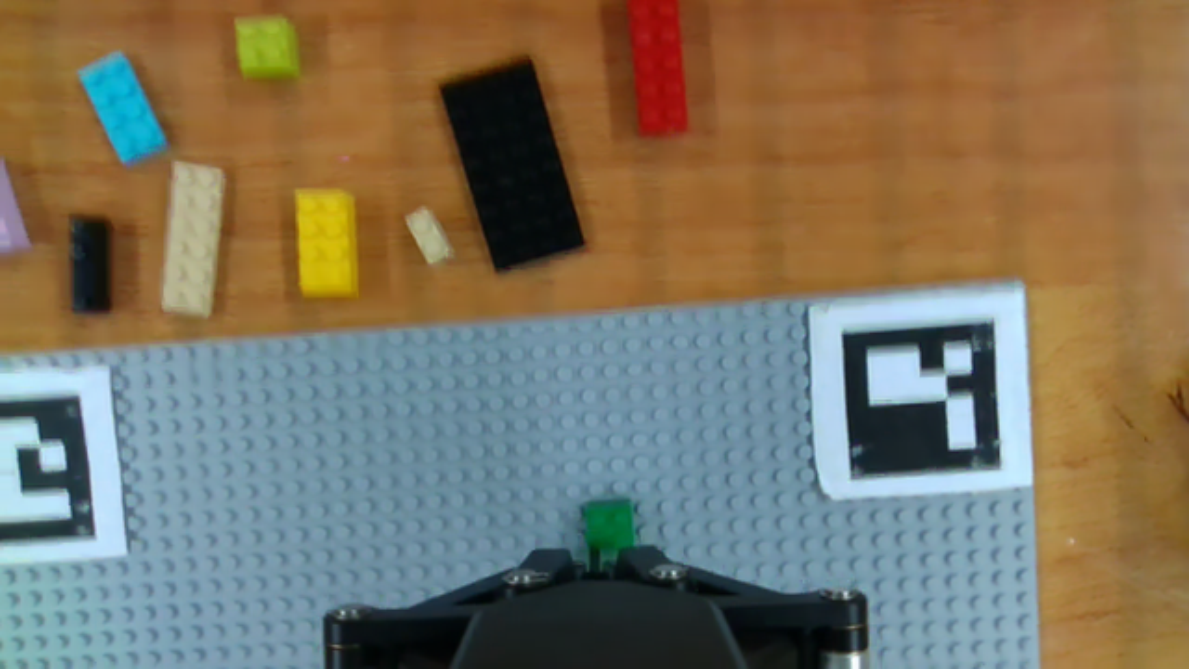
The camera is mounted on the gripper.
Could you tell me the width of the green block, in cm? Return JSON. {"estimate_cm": 1.7}
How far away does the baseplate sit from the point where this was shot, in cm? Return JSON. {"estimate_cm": 28.7}
